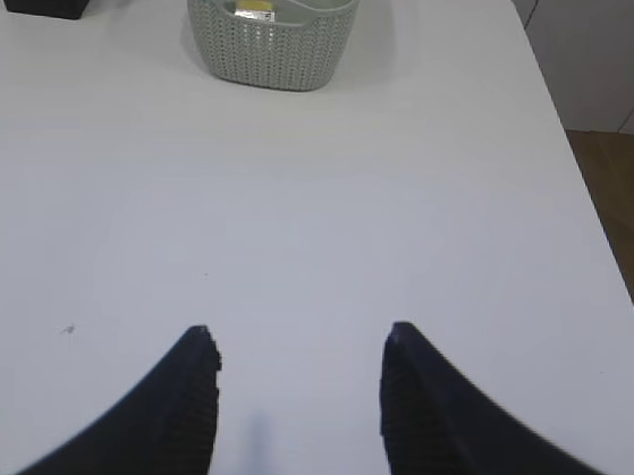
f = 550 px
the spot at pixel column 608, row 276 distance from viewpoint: 0.430m
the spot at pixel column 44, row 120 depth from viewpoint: 0.461m
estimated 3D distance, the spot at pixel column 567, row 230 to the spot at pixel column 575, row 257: 0.027m
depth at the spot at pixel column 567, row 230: 0.454m
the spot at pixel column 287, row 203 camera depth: 0.437m
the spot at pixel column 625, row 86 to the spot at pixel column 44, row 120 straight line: 1.511m
